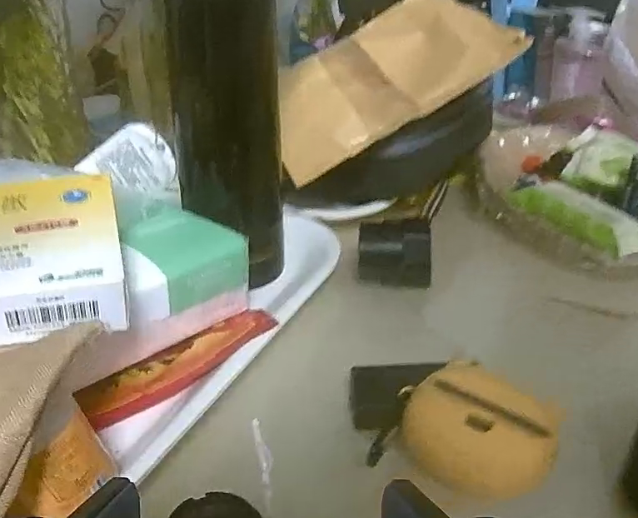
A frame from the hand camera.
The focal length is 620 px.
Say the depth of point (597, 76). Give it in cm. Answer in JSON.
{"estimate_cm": 67.2}
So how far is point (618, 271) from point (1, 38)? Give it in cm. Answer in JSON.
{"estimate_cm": 45.1}
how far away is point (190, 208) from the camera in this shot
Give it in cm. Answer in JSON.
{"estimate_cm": 36.9}
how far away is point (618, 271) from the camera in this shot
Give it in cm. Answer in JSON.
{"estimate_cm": 42.3}
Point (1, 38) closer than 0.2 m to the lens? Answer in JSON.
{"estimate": false}
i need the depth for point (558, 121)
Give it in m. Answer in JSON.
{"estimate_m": 0.604}
